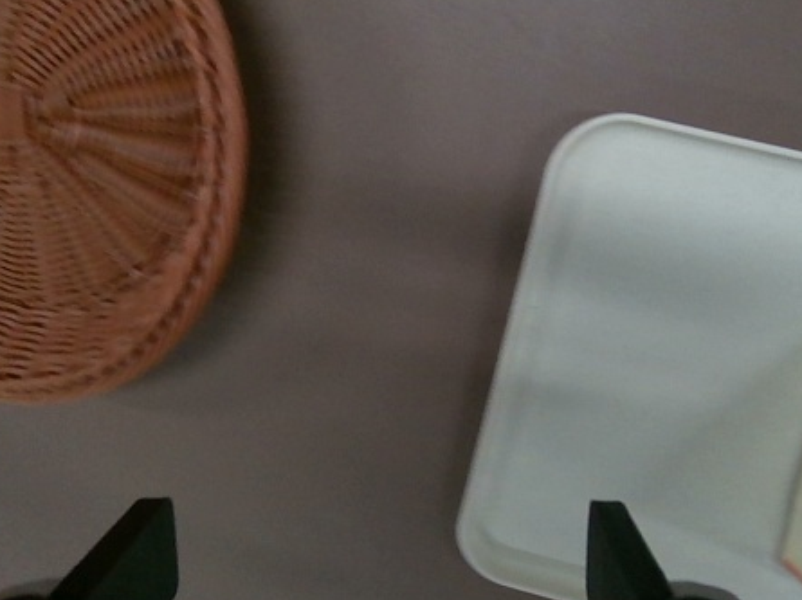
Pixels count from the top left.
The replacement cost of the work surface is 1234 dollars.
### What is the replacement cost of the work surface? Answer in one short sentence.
The replacement cost of the work surface is 1234 dollars.

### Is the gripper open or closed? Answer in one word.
Open

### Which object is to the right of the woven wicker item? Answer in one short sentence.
The pale tray is to the right of the woven wicker item.

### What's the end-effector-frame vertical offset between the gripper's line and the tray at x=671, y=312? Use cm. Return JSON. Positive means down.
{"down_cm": -0.8}

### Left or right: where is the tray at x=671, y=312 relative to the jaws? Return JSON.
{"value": "right"}

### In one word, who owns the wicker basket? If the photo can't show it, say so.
Unknown

